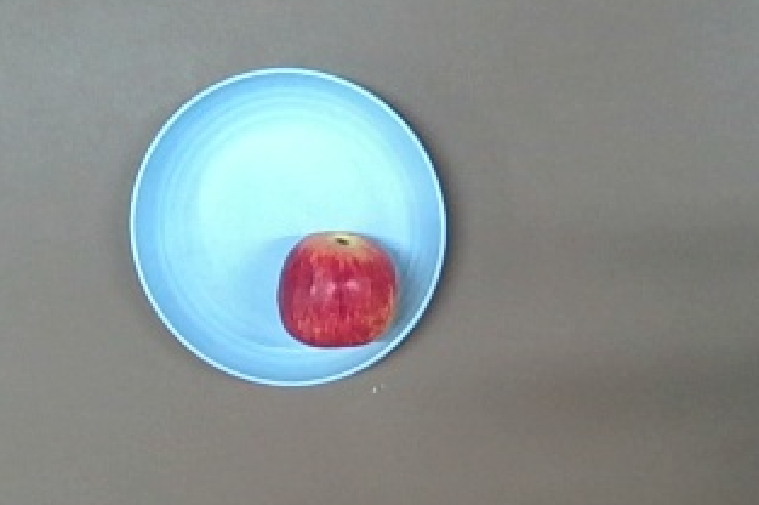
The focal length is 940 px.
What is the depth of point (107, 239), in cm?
62.0
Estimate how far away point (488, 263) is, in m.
0.609
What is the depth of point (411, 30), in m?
0.583
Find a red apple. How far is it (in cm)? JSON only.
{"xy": [338, 290], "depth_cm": 55.2}
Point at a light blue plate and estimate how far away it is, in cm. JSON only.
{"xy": [224, 195], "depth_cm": 60.5}
